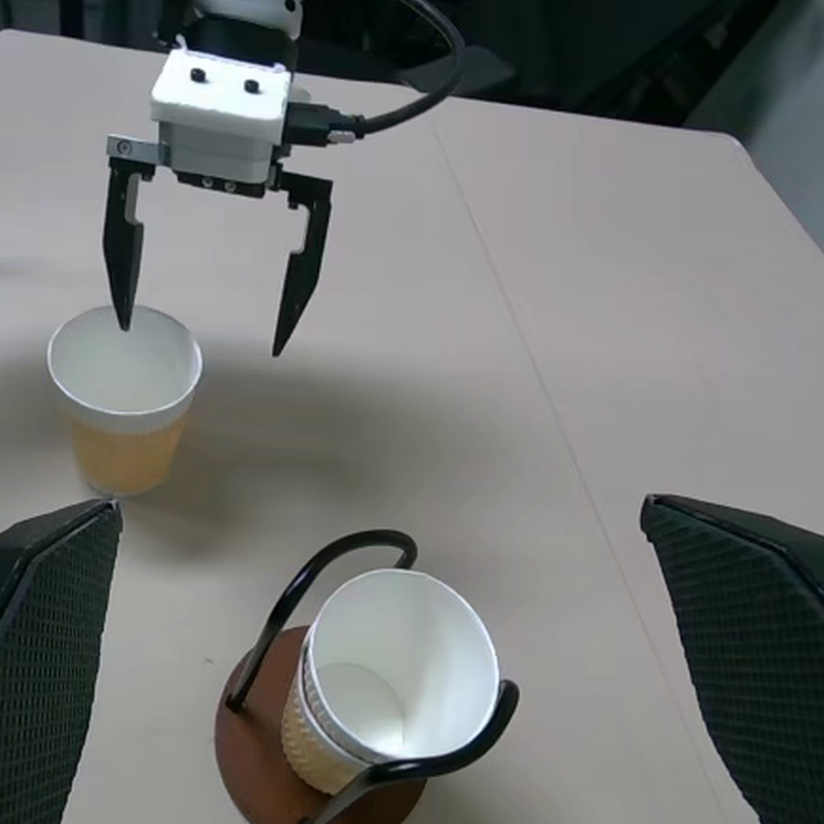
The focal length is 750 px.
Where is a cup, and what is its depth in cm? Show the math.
Position in the image: (121, 382)
Edge pixels: (108, 307), (160, 480)
Apparent span = sqrt((160 - 108)^2 + (480 - 307)^2) = 181 px
Actual span ≈ 9.7 cm
Depth = focal length * actual span / apparent span = 750 * 9.7 / 181 = 40.2 cm
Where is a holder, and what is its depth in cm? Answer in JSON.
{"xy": [307, 821], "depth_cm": 31.2}
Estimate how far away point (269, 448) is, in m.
0.45
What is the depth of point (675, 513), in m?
0.10
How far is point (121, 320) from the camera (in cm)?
35.8
